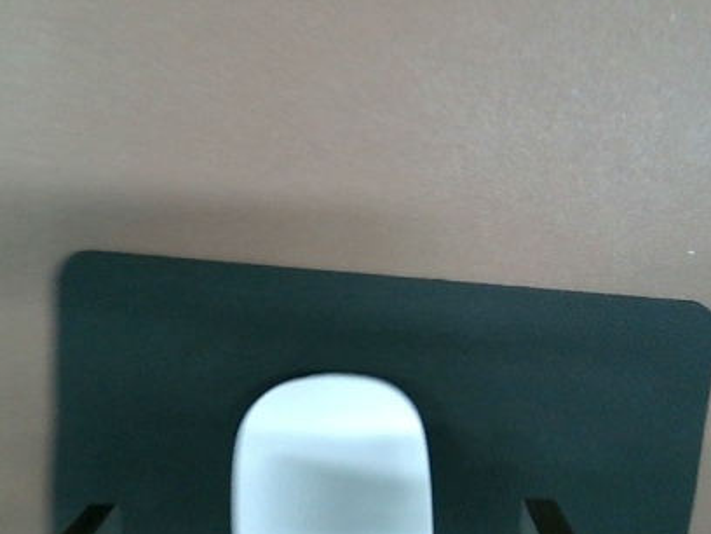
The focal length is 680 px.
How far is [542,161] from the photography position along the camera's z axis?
19.7 cm

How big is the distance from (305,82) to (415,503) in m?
0.128

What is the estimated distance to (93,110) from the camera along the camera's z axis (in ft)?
0.645

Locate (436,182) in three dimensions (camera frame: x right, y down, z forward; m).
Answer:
(0.024, -0.025, 0.198)

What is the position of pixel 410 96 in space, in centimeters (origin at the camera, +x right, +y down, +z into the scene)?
(1.6, -4.9, 19.5)

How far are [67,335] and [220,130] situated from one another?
78mm

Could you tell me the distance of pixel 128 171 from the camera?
0.199m

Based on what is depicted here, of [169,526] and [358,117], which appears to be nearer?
[358,117]

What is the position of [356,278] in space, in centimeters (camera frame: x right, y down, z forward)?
(0.0, 0.3, 20.3)

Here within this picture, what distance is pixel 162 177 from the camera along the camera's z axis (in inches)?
7.84

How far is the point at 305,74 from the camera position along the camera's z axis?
19.4 cm

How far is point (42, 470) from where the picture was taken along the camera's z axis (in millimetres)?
213

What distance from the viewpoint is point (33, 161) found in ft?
0.653

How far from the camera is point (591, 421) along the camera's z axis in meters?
0.209

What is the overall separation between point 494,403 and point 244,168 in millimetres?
104

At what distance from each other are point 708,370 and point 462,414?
0.077 m

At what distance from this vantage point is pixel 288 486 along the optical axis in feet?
0.658

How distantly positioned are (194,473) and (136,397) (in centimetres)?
3.0
